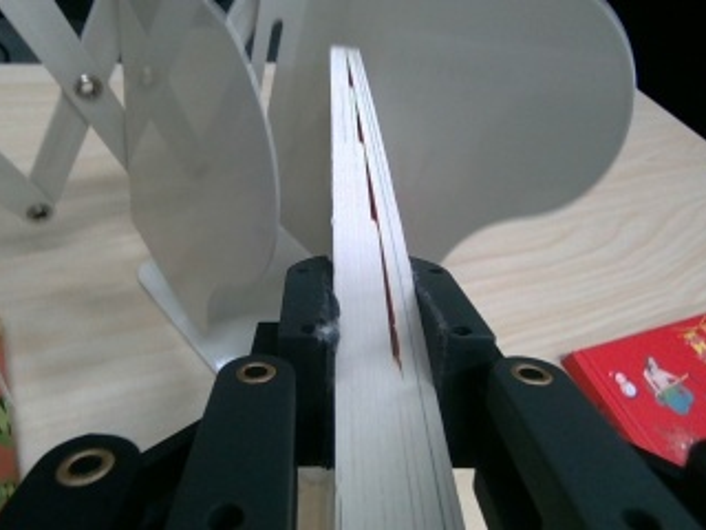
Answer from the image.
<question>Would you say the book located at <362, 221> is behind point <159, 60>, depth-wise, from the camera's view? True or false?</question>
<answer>False</answer>
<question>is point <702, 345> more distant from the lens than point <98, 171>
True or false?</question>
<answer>True</answer>
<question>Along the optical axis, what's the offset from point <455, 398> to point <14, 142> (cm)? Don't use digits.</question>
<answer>Eighteen centimetres</answer>
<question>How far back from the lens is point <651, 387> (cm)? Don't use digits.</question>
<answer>Twenty-seven centimetres</answer>
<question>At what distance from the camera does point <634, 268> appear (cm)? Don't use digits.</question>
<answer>Thirty-six centimetres</answer>
